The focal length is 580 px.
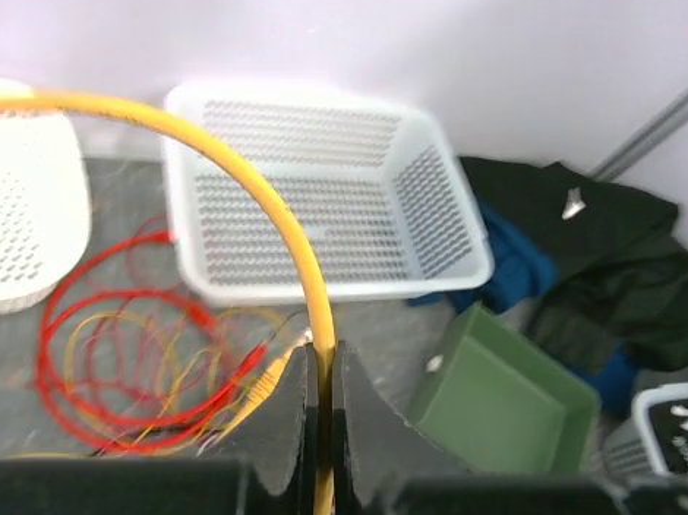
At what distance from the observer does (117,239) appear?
0.625 m

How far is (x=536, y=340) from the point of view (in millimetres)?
756

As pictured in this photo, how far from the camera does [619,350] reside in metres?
0.739

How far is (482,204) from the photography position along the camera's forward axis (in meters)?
0.782

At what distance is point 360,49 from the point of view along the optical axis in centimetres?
65.5

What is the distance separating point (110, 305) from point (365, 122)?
38.2 cm

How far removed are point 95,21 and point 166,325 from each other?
12.02 inches

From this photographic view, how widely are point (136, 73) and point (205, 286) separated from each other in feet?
0.858

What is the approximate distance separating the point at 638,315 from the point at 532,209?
197 mm

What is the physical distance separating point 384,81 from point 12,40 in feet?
1.308

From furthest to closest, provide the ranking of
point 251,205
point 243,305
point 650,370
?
1. point 650,370
2. point 251,205
3. point 243,305

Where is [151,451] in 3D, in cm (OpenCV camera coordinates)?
(-18.1, 18.2, 52.5)

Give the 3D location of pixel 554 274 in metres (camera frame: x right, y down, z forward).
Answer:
(0.269, 0.022, 0.738)

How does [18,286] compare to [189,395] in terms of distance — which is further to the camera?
[189,395]

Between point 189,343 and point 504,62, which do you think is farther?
point 504,62

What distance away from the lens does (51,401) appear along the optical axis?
1.696ft

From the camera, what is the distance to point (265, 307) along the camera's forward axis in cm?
65.4

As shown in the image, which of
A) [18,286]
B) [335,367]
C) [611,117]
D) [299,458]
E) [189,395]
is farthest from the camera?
[611,117]

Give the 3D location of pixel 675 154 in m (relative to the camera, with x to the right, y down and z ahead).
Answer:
(0.507, -0.157, 0.887)

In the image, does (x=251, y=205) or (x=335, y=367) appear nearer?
(x=335, y=367)

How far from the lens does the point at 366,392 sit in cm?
10.6

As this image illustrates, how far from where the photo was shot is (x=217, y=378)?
23.19 inches

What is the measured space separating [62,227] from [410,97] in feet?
1.452
